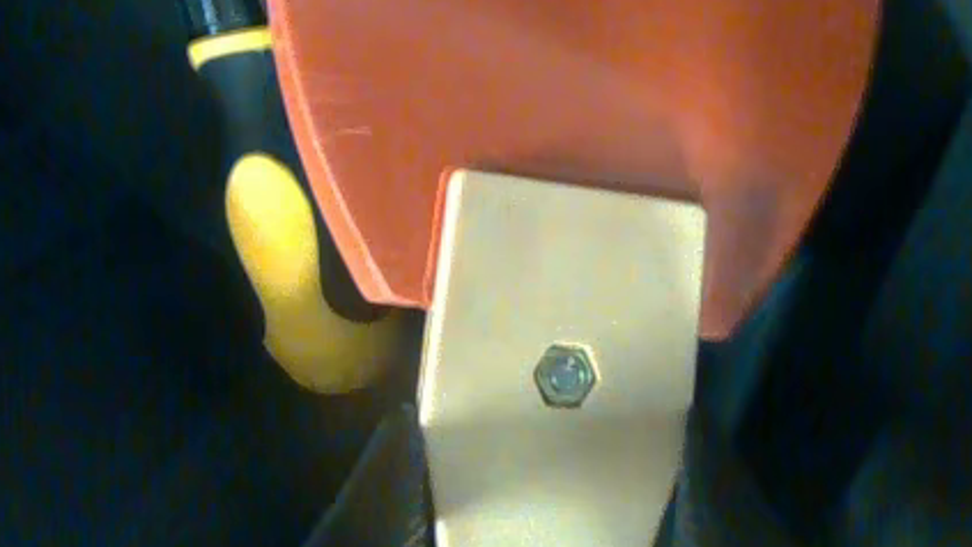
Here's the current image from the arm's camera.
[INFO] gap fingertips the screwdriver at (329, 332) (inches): 1.9
